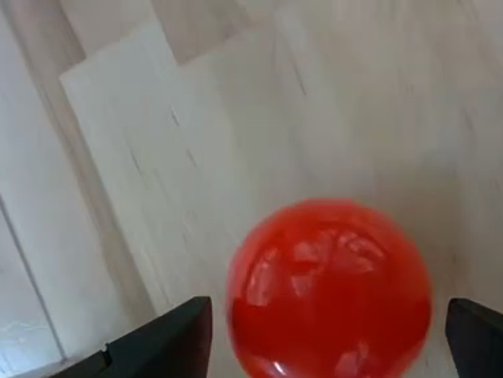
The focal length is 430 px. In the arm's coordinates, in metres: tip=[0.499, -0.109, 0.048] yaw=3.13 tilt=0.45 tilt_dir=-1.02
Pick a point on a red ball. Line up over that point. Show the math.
Red ball: pixel (331, 300)
Where the gripper would land: (331, 316)
Offset right in the picture ~ 0.002 m
Offset up in the picture ~ 0.005 m
Picture right, in the arm's axes = (cos(yaw), sin(yaw)) = (cos(3.13), sin(3.13)) = (-1.000, 0.012)
Picture up, in the arm's axes = (-sin(yaw), cos(yaw)) = (-0.012, -1.000)
Move = offset right * picture right + offset up * picture up = 0.002 * (-1.000, 0.012) + 0.005 * (-0.012, -1.000) = (-0.002, -0.005) m
Goal = tip + move = (0.499, -0.109) + (-0.002, -0.005) = (0.497, -0.114) m
Length of the move = sqrt((-0.002)**2 + (-0.005)**2) = 0.005 m
Lined up before moving (within 0.02 m)? 0.005 < 0.02, so yes
